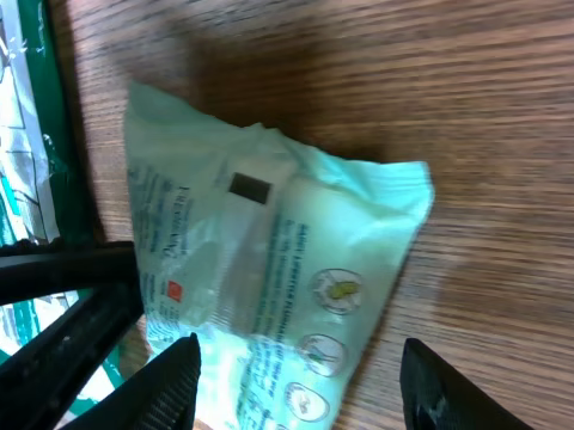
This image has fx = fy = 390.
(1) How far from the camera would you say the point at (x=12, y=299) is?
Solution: 0.097 metres.
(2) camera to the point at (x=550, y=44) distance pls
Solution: 0.068 metres.
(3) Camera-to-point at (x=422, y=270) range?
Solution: 0.098 metres.
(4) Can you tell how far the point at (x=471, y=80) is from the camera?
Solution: 0.077 metres.
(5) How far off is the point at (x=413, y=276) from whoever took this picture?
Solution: 0.101 metres.
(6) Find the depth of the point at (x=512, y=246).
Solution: 0.085 metres.
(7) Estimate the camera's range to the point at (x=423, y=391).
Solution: 0.077 metres.
